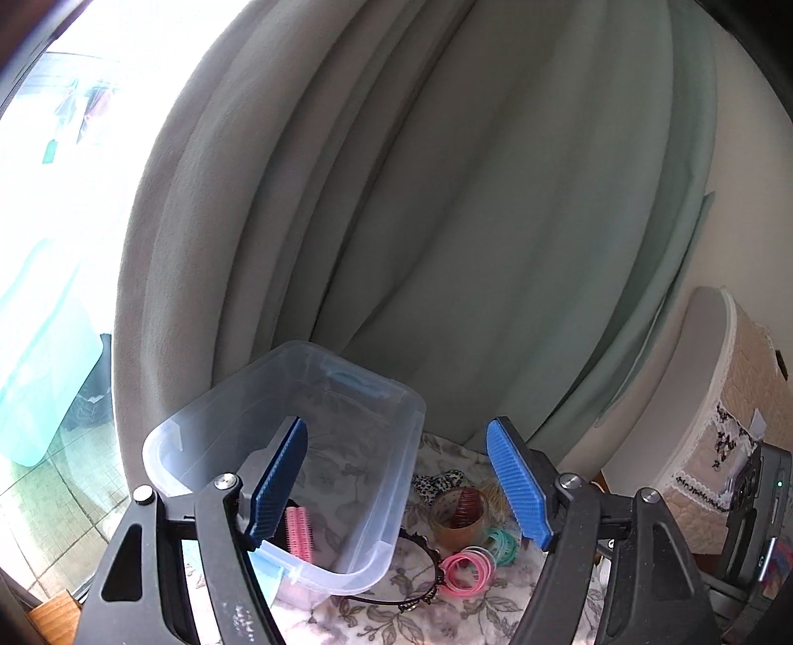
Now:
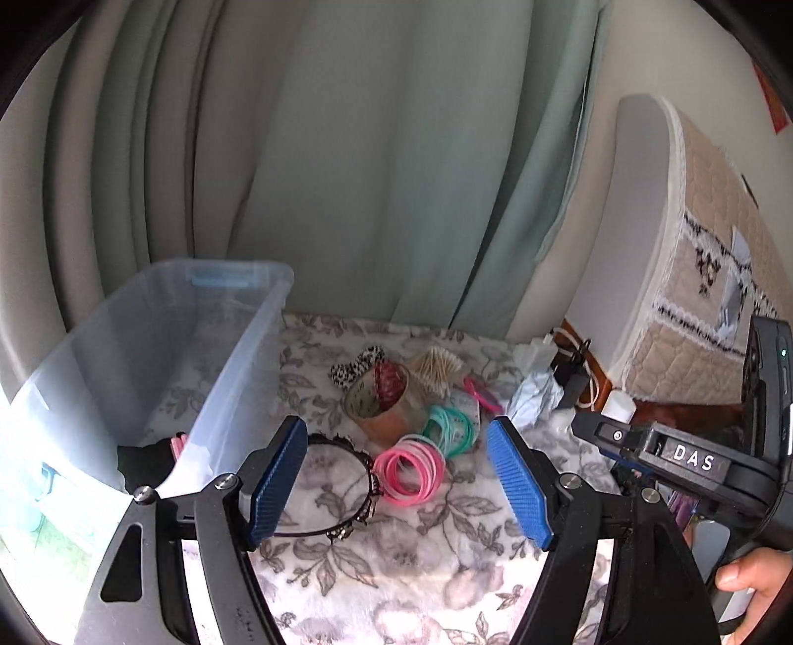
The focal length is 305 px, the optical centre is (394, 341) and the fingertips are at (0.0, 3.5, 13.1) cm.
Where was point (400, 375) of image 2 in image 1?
[480, 503]
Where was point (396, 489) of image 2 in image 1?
[452, 583]
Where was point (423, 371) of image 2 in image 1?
[488, 498]
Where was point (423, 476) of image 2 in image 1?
[477, 576]
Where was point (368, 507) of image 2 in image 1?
[433, 592]
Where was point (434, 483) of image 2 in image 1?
[485, 583]
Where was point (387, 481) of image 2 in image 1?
[447, 576]
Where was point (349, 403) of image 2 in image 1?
[432, 512]
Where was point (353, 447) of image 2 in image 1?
[426, 544]
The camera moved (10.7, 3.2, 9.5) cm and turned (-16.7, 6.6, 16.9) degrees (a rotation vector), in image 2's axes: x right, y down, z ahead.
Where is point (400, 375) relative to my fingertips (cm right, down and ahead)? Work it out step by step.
Match in image 1: (480, 503)
Lens distortion: too large to triangulate
Estimated depth ≈ 32.8 cm
Right of the camera = (x - centre x) · depth / focal length = (400 - 394) · 32.8 / 305 = 0.6 cm
Down from the camera = (y - centre y) · depth / focal length = (375 - 341) · 32.8 / 305 = 3.7 cm
Offset = (right, down, depth) - fingertips = (0.6, 3.7, 32.8) - (0.0, 3.5, 13.1) = (0.6, 0.2, 19.7) cm
Between the fingers? no
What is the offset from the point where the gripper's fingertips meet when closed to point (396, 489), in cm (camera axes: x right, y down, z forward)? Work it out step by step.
Match in image 1: (452, 583)
Lens distortion: too large to triangulate
Estimated depth ≈ 28.3 cm
Right of the camera ≈ 0.2 cm
Down from the camera ≈ 15.0 cm
Offset = (right, down, depth) - fingertips = (0.2, 15.0, 28.3) - (0.0, 3.5, 13.1) = (0.2, 11.5, 15.2) cm
Between the fingers? no
